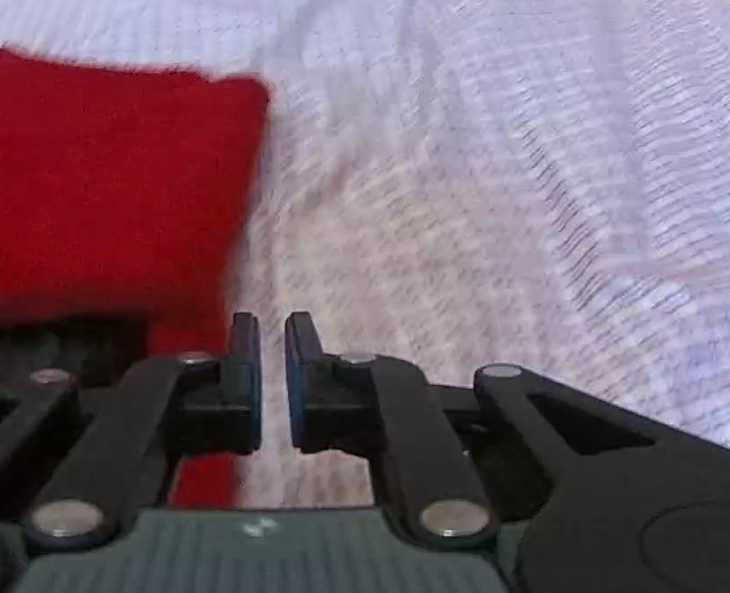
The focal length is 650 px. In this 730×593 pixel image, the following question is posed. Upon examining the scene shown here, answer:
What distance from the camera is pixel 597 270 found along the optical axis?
251mm

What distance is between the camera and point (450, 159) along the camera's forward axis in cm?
29.1

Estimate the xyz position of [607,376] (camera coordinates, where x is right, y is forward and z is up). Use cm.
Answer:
(8.5, 22.0, -3.0)

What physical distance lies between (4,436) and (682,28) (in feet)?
1.388

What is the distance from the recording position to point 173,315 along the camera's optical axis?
227 mm

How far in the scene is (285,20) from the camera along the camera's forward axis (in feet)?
1.238

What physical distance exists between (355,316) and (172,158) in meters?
0.113

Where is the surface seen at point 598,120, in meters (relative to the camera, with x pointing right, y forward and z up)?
(0.116, 0.302, 0.080)

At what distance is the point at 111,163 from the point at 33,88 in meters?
0.097

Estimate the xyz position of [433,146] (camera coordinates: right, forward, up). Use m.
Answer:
(0.032, 0.298, 0.068)

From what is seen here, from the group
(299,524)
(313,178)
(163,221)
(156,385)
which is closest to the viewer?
(299,524)

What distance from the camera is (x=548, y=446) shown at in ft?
0.247

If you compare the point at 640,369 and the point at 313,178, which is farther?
the point at 313,178

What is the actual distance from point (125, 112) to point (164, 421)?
265 mm

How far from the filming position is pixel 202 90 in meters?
0.316

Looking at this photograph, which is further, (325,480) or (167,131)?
(167,131)

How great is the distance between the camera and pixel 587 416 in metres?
0.086

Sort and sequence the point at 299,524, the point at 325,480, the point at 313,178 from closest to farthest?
the point at 299,524 < the point at 325,480 < the point at 313,178

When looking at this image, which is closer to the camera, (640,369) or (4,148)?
(640,369)

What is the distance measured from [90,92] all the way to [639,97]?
29.2 cm

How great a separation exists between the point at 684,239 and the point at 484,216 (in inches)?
3.47

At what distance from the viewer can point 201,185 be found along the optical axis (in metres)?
0.262

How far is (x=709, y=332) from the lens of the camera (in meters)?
0.224
